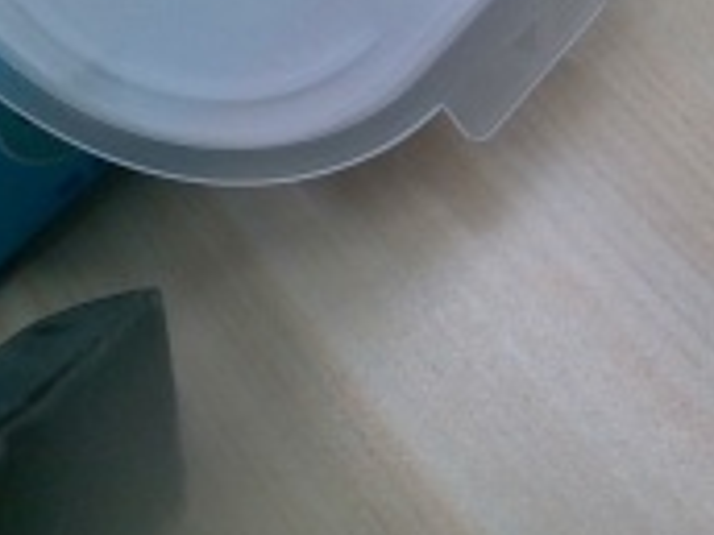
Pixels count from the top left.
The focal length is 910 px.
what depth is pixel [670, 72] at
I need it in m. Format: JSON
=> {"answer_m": 0.116}
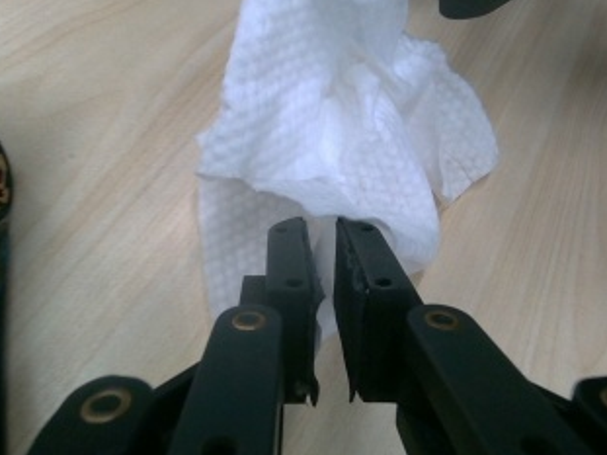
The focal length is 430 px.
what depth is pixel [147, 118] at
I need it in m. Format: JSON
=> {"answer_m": 0.130}
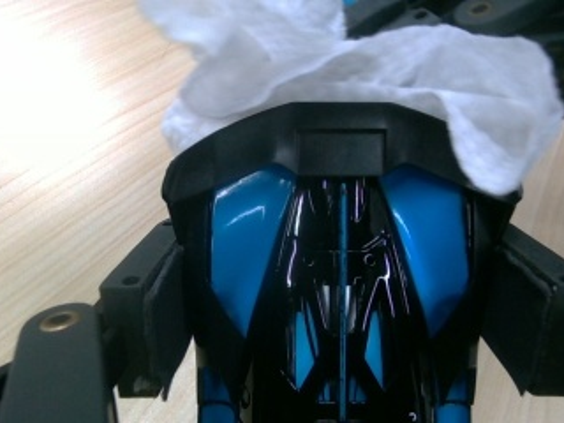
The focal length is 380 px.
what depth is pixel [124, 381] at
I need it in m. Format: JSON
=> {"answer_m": 0.070}
